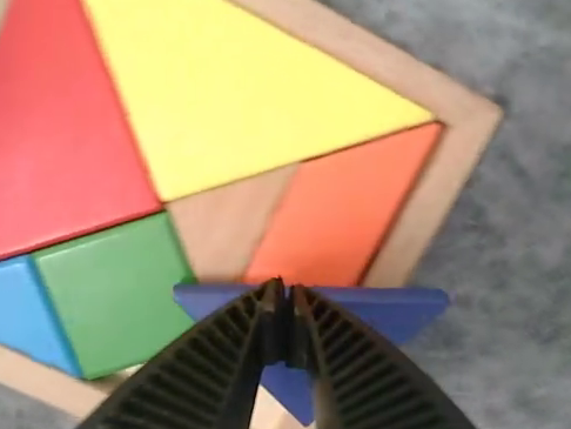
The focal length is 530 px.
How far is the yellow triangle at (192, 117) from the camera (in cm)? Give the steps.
Physical span ≈ 4.6 cm
Endpoints: (156, 185), (250, 14)
Span in the image = √((250 − 156)² + (185 − 14)²) = 195 px
Distance from the camera = focal length × physical span ÷ span in the image = 530 × 4.6 ÷ 195 = 12.5 cm
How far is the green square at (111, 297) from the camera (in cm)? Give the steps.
Physical span ≈ 3.6 cm
Endpoints: (60, 318), (188, 267)
Span in the image = √((188 − 60)² + (318 − 267)²) = 138 px
Distance from the camera = focal length × physical span ÷ span in the image = 530 × 3.6 ÷ 138 = 13.8 cm
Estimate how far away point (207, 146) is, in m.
0.128
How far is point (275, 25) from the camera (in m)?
0.124
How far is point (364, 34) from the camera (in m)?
0.126
